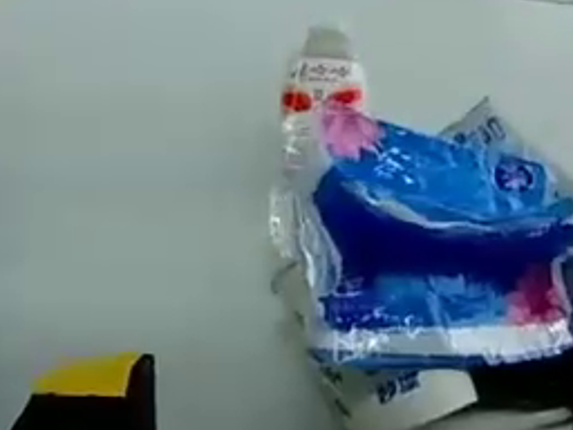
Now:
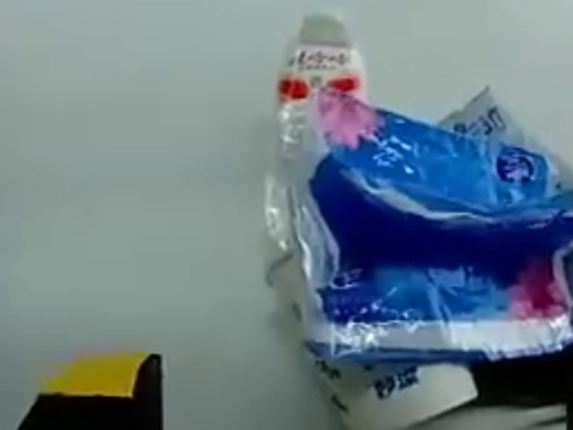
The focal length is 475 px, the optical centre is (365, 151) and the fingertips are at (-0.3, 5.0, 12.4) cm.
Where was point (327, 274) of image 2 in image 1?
[330, 282]
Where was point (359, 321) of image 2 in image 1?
[361, 328]
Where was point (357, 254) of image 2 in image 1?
[358, 263]
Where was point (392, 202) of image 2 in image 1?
[393, 213]
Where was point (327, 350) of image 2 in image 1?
[331, 356]
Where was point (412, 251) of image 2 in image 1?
[412, 260]
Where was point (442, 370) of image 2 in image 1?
[442, 375]
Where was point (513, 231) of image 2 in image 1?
[511, 240]
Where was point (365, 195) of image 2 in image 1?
[367, 206]
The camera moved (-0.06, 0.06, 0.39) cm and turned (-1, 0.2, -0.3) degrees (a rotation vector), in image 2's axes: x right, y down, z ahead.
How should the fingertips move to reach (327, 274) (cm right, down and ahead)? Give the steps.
Same point in image 1: (330, 282)
Lens distortion: small
With the camera's turn undone = (330, 282) rotated by (1, -0.2, 0.3) degrees = (328, 273)
Disparity in x = 328 - 327 = 1 px, too small to triangulate
Depth ≈ 15.8 cm
Right of the camera = (x - centre x) · depth / focal length = (327 - 365) · 15.8 / 475 = -1.3 cm
Down from the camera = (y - centre y) · depth / focal length = (274 - 151) · 15.8 / 475 = 4.1 cm
Offset = (right, down, depth) - fingertips = (-1.3, 4.1, 15.8) - (-0.3, 5.0, 12.4) = (-1.0, -0.9, 3.4) cm
If I closed now, would that point be between the fingertips? no
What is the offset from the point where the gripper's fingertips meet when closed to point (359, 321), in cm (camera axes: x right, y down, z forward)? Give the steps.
Same point in image 1: (361, 328)
Lens distortion: small
With the camera's turn undone = (361, 328) rotated by (1, -0.2, 0.3) degrees = (358, 319)
Disparity in y = 319 - 321 = -2 px, too small to triangulate
Depth ≈ 15.1 cm
Right of the camera ≈ -0.2 cm
Down from the camera ≈ 5.7 cm
Offset = (right, down, depth) - fingertips = (-0.2, 5.7, 15.1) - (-0.3, 5.0, 12.4) = (0.1, 0.7, 2.7) cm
If I closed now, would that point be between the fingertips? no
